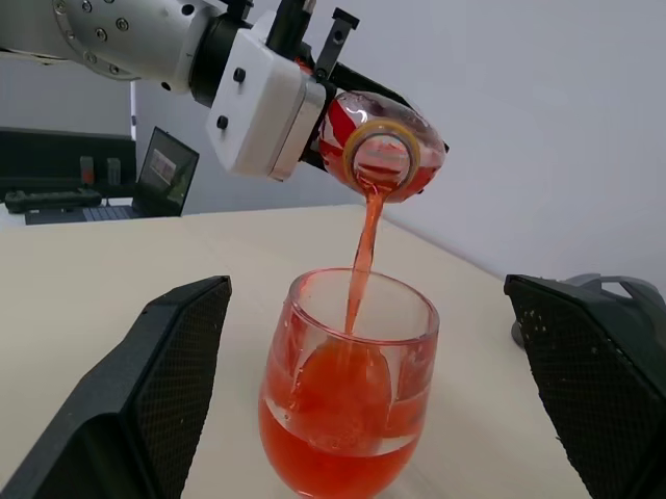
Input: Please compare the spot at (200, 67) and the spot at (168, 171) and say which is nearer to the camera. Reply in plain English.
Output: The spot at (200, 67), it seems.
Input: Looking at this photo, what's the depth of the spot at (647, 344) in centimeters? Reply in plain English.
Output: The depth is 6.4cm.
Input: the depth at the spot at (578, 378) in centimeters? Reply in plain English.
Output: The camera is 7.2cm from the spot at (578, 378).
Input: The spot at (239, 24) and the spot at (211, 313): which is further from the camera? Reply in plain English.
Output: The spot at (239, 24) is further.
